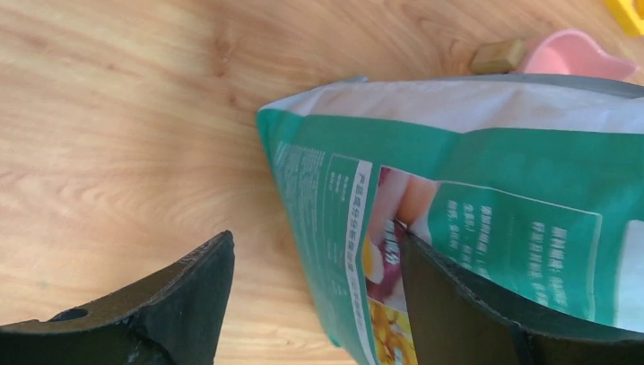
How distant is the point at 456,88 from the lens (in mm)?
179

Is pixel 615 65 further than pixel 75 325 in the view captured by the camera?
Yes

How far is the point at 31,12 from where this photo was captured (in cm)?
21.7

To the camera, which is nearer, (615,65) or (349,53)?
(349,53)

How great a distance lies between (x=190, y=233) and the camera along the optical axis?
0.902 feet

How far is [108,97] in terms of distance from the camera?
24.0 cm

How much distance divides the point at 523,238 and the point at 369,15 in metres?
0.237

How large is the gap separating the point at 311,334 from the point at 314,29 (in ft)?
0.823

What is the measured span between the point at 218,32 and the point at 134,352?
0.238 metres

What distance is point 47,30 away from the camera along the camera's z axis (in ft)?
0.728

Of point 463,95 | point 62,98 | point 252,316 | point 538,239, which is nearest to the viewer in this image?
point 538,239

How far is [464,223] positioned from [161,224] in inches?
8.05

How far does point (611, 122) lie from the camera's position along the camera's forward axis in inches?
4.96

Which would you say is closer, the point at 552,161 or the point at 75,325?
the point at 75,325

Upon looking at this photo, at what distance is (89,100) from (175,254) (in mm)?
114

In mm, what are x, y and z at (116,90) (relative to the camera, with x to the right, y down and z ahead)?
(-128, -57, 241)

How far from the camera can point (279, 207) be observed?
30.2 cm

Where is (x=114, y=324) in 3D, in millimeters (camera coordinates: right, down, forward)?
(-35, 24, 63)

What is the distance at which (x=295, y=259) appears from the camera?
1.036 ft

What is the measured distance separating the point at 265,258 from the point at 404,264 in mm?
180

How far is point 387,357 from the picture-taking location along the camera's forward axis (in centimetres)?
17.8

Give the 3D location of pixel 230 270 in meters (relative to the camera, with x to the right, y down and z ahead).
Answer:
(-0.034, 0.033, 0.144)

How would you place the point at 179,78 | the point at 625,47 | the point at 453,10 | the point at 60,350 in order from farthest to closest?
1. the point at 625,47
2. the point at 453,10
3. the point at 179,78
4. the point at 60,350
